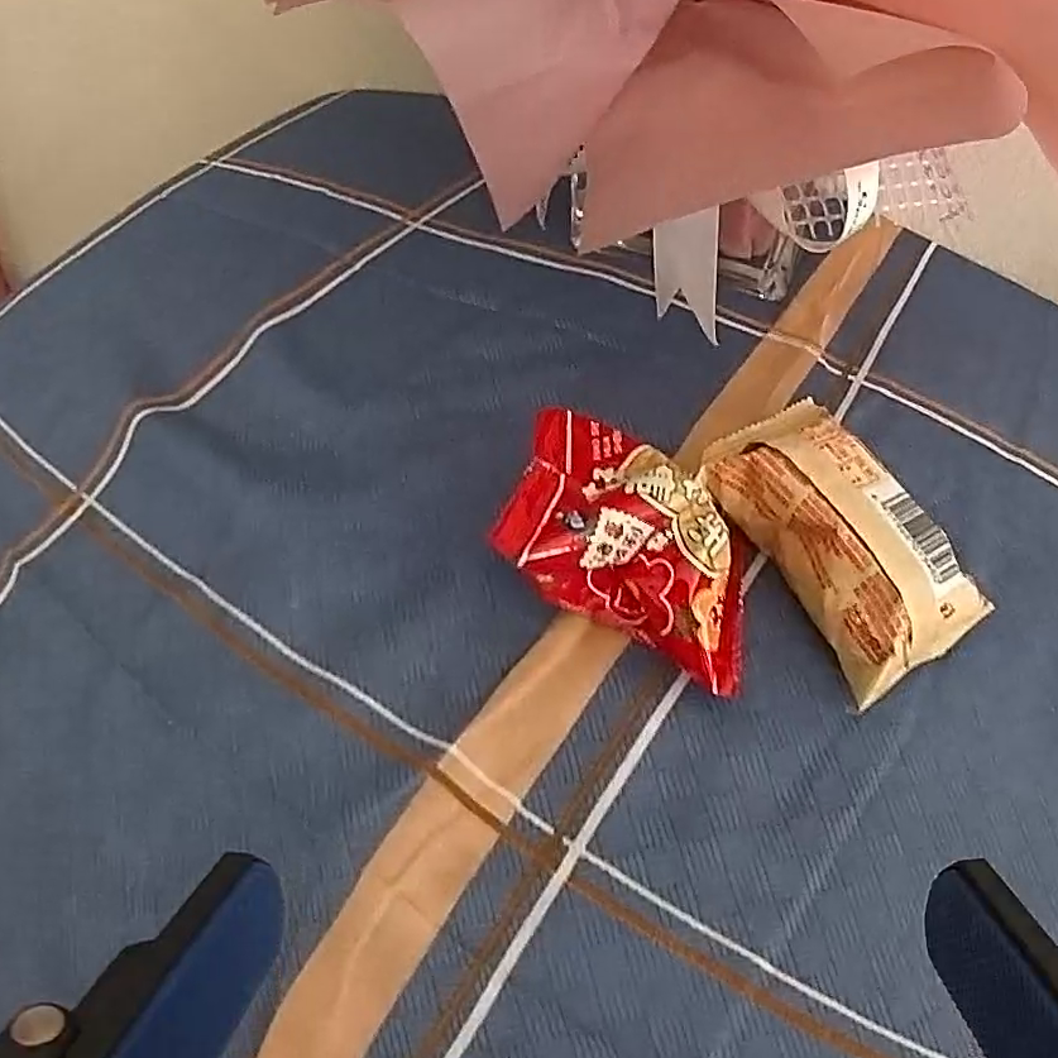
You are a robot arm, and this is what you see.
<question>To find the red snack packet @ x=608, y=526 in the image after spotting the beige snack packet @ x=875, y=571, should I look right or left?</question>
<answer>left</answer>
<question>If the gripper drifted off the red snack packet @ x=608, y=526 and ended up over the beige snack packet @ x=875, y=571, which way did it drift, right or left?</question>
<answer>right</answer>
